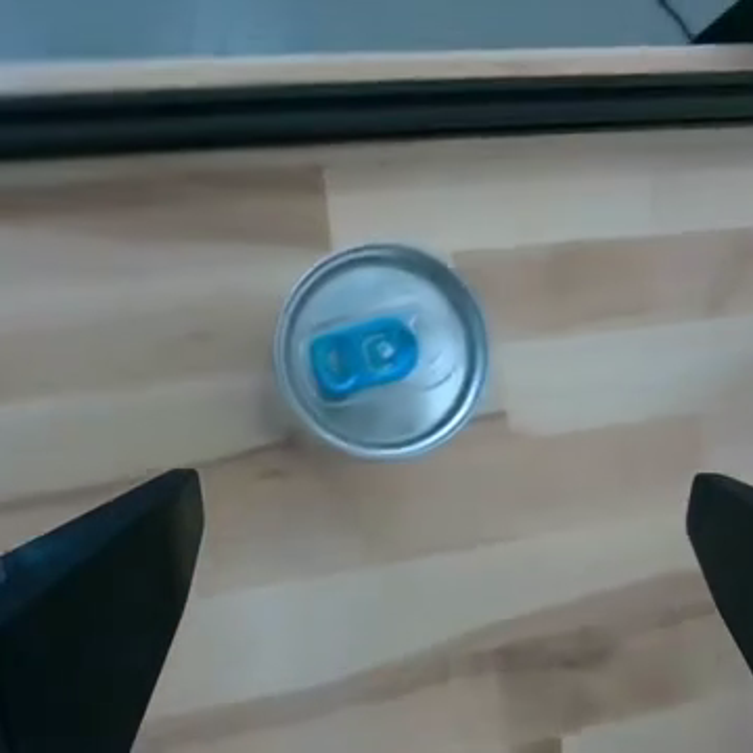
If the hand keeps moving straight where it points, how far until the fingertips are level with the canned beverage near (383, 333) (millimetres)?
60 millimetres or so.
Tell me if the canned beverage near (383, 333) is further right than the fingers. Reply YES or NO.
NO
